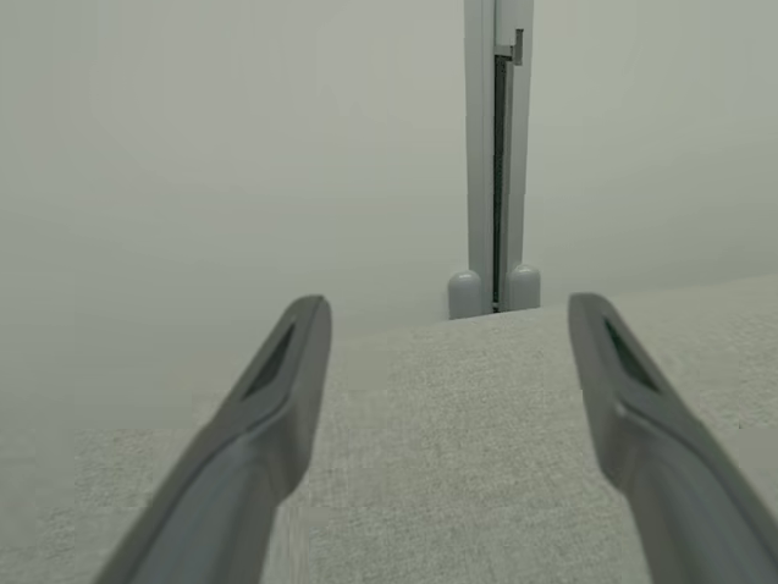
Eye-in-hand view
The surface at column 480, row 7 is 18.5cm above the work surface.
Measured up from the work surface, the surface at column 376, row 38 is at 16.2cm.
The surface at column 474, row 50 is 14.6cm above the work surface.
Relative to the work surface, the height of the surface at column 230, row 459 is 12.8cm.
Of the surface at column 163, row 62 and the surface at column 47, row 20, the surface at column 47, row 20 is higher.
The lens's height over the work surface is 17.4cm.
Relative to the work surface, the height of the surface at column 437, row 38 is 15.9cm.
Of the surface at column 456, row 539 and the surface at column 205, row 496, the surface at column 205, row 496 is higher.
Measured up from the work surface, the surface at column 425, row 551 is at 0.0cm.
